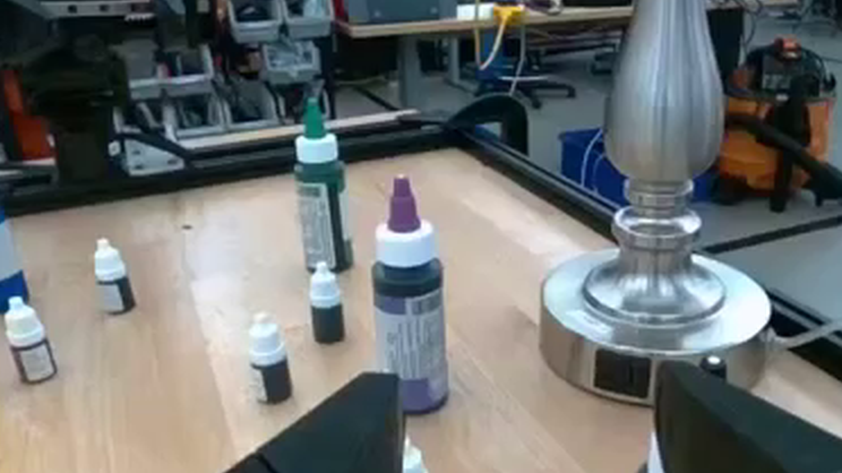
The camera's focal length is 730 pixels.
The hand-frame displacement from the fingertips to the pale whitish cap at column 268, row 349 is 110 mm to the left, 116 mm down and 236 mm forward.
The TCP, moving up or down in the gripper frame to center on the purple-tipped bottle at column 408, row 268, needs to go 65 mm down.
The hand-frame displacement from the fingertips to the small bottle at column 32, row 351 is 249 mm to the left, 131 mm down and 261 mm forward.
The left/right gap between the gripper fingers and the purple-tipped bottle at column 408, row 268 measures 36 mm to the left.
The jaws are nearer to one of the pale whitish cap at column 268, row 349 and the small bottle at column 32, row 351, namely the pale whitish cap.
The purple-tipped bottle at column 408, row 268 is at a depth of 339 mm.
